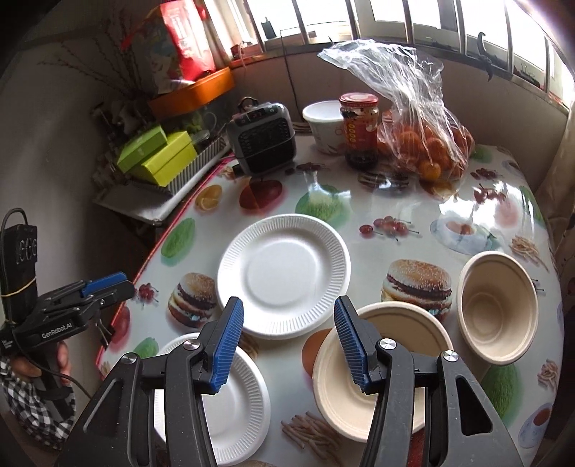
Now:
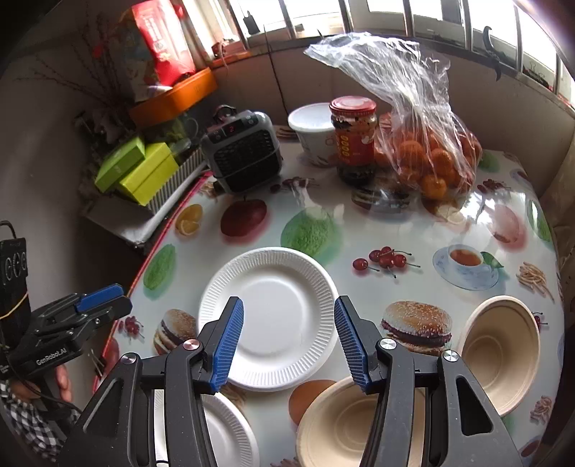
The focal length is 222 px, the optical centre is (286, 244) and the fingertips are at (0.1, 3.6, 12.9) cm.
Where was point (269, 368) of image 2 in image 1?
[284, 317]
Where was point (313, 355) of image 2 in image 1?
[326, 303]
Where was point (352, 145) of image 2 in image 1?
[358, 132]
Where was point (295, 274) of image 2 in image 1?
[309, 235]
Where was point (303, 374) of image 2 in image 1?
[316, 319]
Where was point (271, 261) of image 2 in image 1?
[287, 225]
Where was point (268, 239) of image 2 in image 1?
[284, 209]
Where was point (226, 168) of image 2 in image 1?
[247, 149]
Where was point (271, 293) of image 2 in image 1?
[287, 252]
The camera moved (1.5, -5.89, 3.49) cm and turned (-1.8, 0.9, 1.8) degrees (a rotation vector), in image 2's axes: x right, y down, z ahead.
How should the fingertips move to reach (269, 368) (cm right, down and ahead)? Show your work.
In image 1: (284, 317)
Lens distortion: too large to triangulate
Estimated depth ≈ 21.6 cm
Right of the camera ≈ -1.9 cm
Down from the camera ≈ 13.7 cm
From the fingertips = (right, down, depth) − fingertips = (-1.9, 13.7, 21.6) − (0.1, 3.6, 12.9) = (-2.0, 10.1, 8.7) cm
Would closing now pinch that exact spot? no
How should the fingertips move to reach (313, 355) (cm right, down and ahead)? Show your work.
In image 1: (326, 303)
Lens distortion: too large to triangulate
Estimated depth ≈ 20.8 cm
Right of the camera ≈ 2.8 cm
Down from the camera ≈ 11.5 cm
From the fingertips = (right, down, depth) − fingertips = (2.8, 11.5, 20.8) − (0.1, 3.6, 12.9) = (2.7, 7.9, 7.9) cm
Would closing now pinch that exact spot? no
